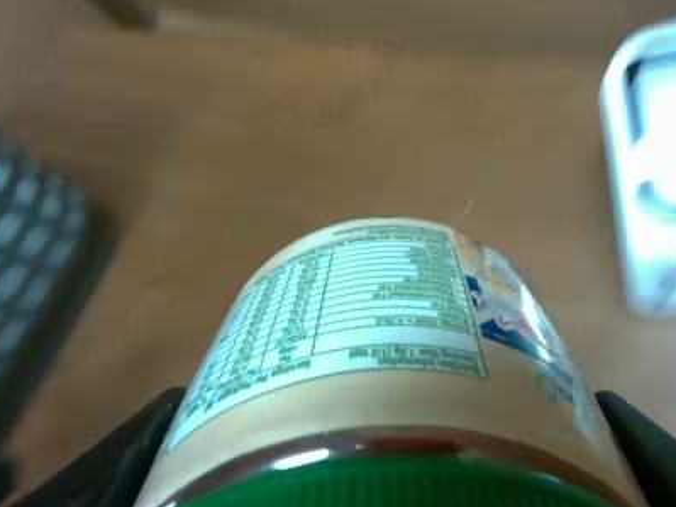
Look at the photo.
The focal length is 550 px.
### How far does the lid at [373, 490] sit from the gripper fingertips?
40 mm

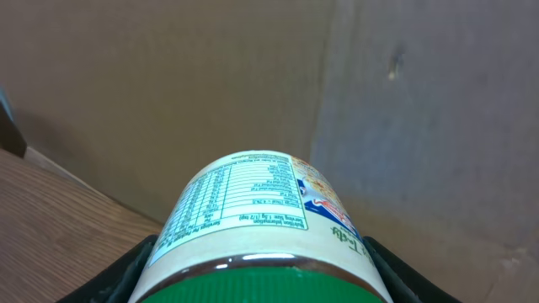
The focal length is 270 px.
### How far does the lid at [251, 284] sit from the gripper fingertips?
41 mm

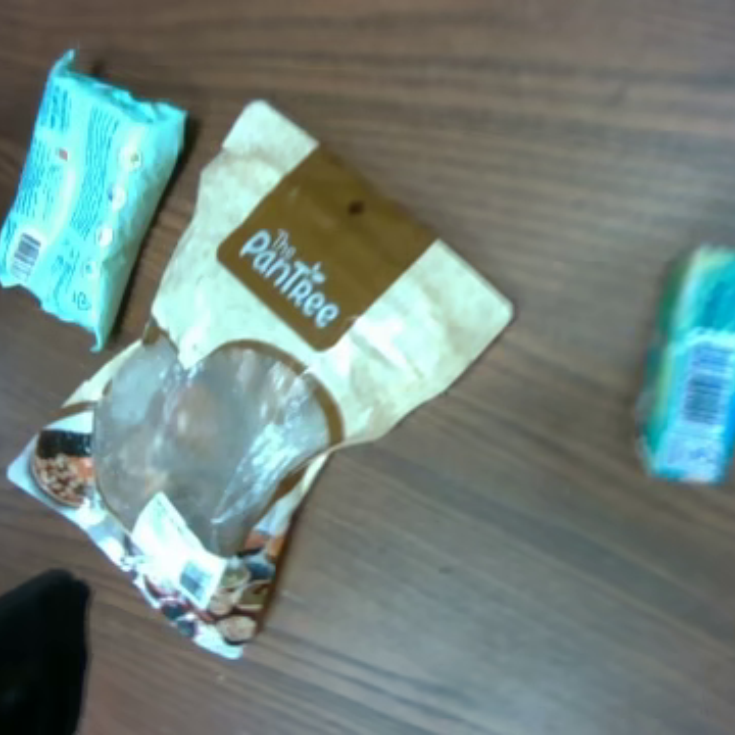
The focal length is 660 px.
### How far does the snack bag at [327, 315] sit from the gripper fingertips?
183 mm

